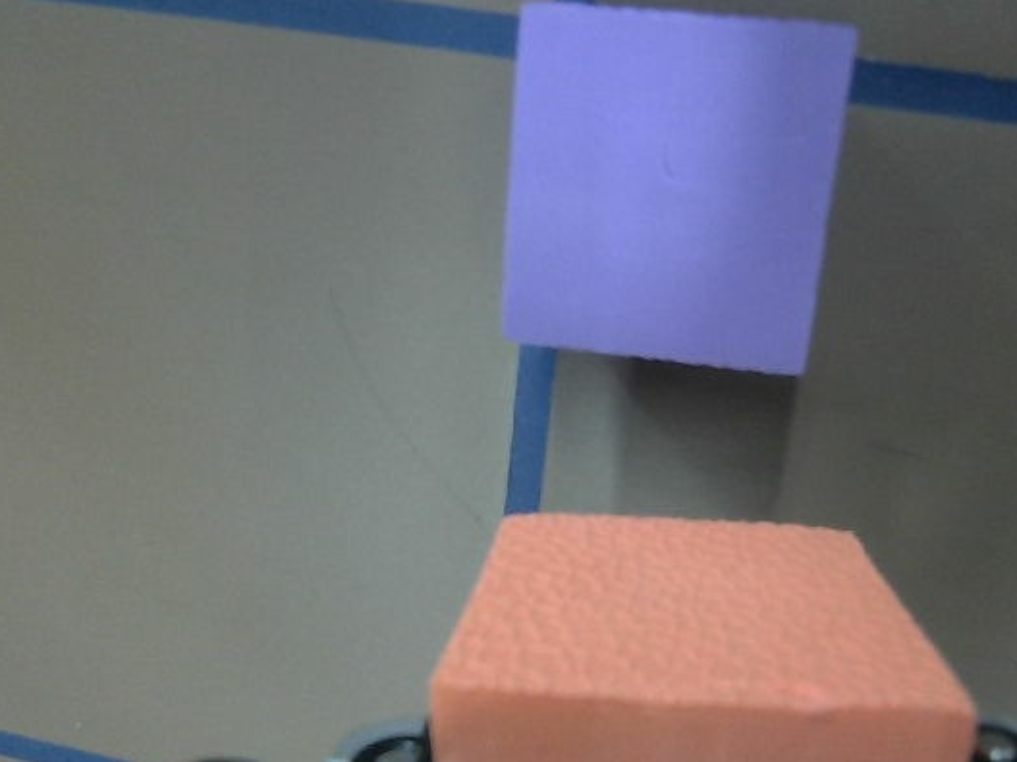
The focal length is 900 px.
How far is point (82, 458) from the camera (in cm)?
27.5
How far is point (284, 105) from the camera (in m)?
0.235
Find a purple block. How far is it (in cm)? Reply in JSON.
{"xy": [672, 182], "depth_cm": 16.5}
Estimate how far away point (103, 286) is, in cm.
25.8
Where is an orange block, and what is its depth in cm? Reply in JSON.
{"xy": [701, 712], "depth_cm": 9.9}
